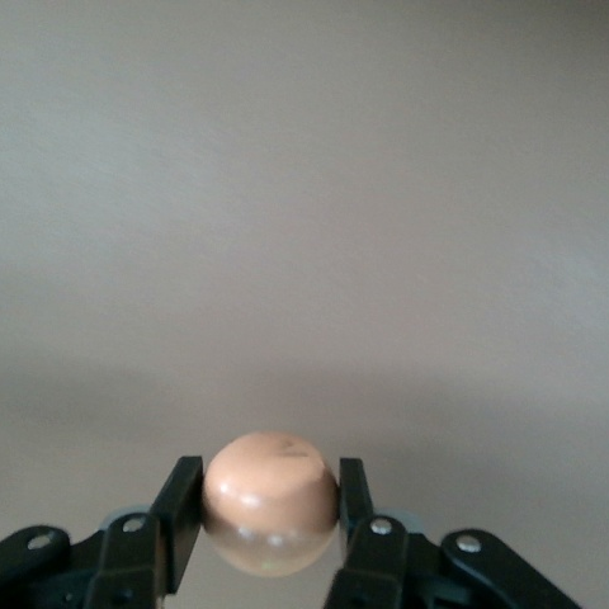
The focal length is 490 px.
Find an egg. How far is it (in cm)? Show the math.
Position in the image: (272, 501)
Opposite edges: (270, 432), (270, 576)
Size in the image = 576 - 432 = 144 px
Actual size: about 4.0 cm
Depth = focal length * actual size / size in the image = 490 * 4.0 / 144 = 13.6 cm
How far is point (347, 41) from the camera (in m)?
0.298
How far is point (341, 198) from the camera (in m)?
0.302
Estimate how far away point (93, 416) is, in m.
0.308
